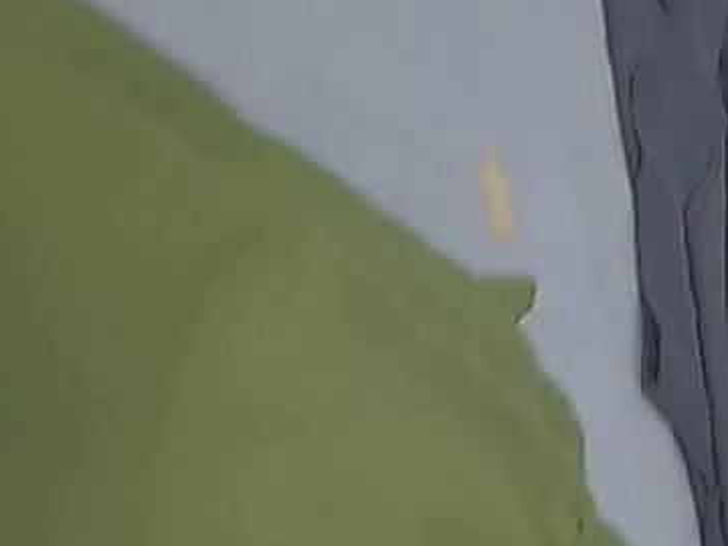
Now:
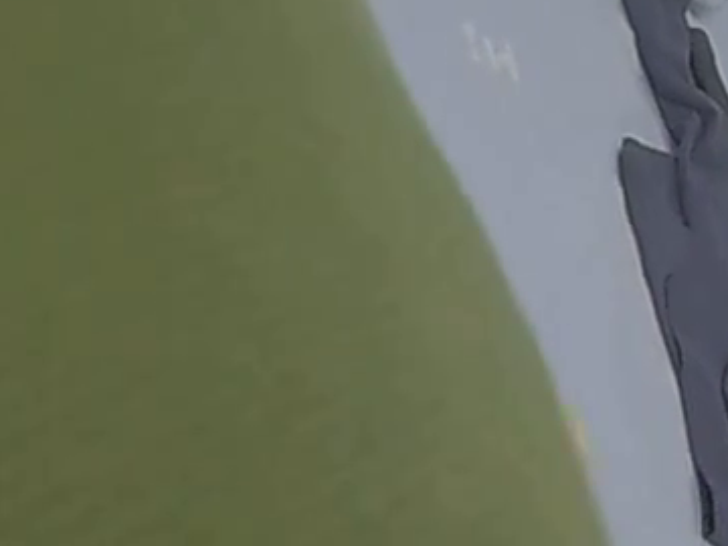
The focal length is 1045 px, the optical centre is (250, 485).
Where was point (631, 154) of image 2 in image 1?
out of view
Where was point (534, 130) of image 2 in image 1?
out of view
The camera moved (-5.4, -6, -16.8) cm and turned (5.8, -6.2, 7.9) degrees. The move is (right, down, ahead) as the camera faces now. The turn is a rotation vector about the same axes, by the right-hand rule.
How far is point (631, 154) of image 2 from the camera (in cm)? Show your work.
In image 1: out of view, so can't triangulate
Estimated depth ≈ 69.4 cm
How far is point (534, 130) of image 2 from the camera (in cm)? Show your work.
In image 1: out of view, so can't triangulate
Estimated depth ≈ 61.2 cm
